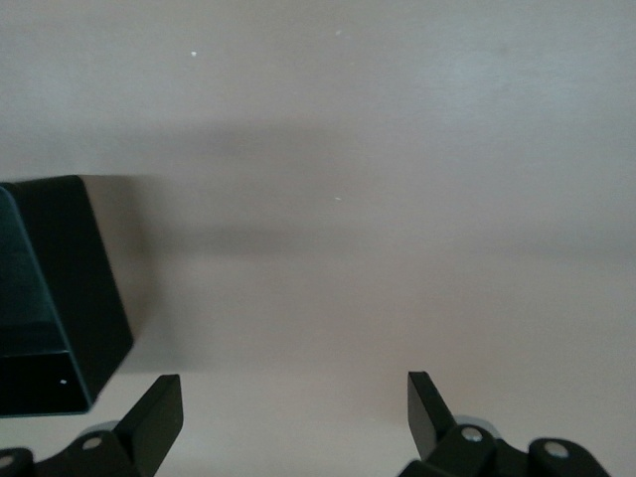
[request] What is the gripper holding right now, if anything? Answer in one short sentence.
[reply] The gripper isn't holding anything.
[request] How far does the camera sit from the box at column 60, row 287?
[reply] about 36cm
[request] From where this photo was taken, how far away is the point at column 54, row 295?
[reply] about 35cm
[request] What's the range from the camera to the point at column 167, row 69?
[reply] about 37cm
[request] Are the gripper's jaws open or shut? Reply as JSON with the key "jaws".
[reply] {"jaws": "open"}
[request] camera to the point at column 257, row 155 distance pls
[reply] about 39cm
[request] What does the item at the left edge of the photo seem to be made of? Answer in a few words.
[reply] Probably dark plastic.
